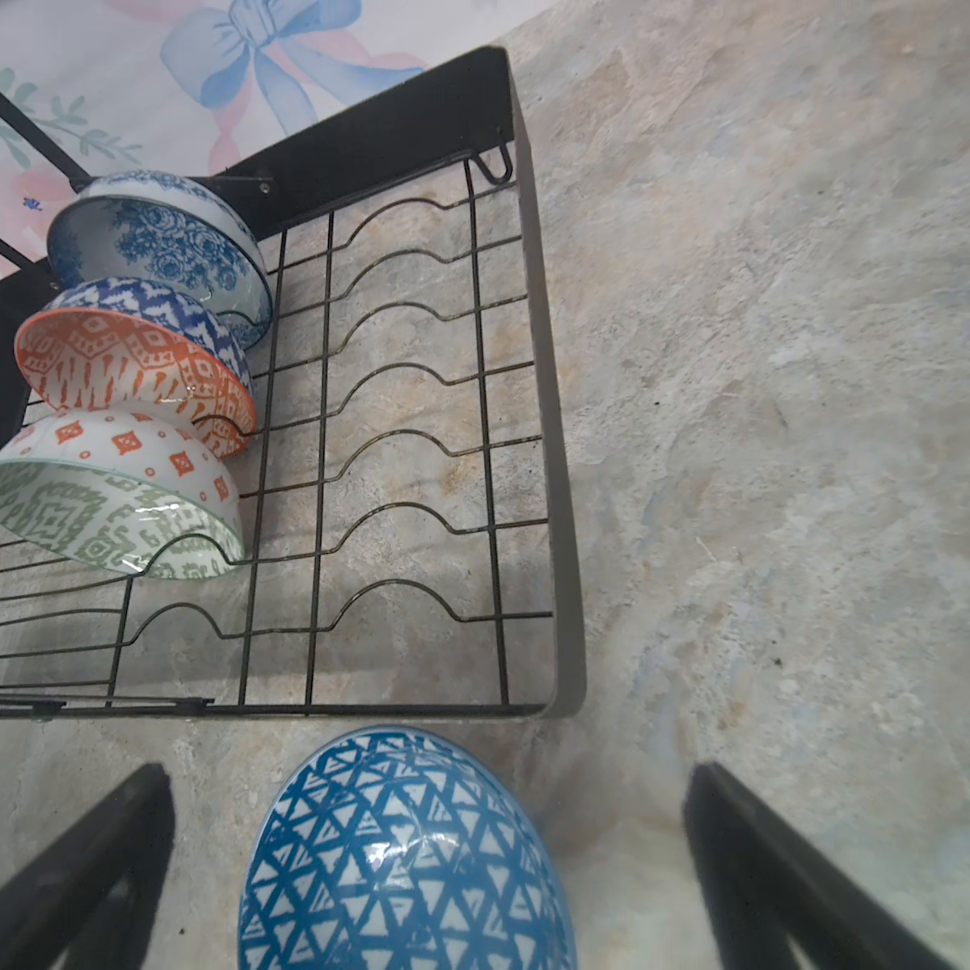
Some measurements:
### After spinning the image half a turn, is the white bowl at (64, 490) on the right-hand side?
Yes

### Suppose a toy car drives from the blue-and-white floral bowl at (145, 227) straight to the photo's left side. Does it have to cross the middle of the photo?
No

